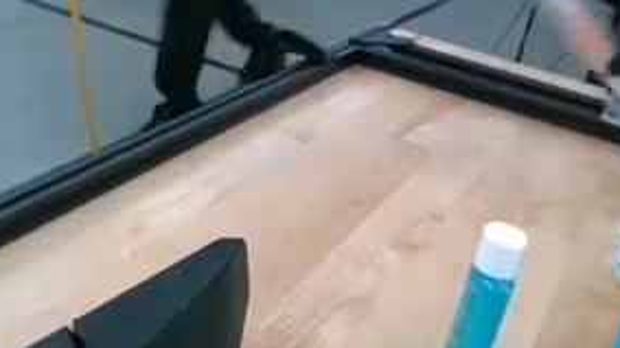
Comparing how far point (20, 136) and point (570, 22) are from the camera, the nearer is point (570, 22).
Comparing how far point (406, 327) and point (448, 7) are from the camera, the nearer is point (406, 327).
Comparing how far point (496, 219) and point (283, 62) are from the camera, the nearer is point (496, 219).
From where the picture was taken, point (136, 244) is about 45.7cm away.
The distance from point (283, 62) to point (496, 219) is 33.1cm.
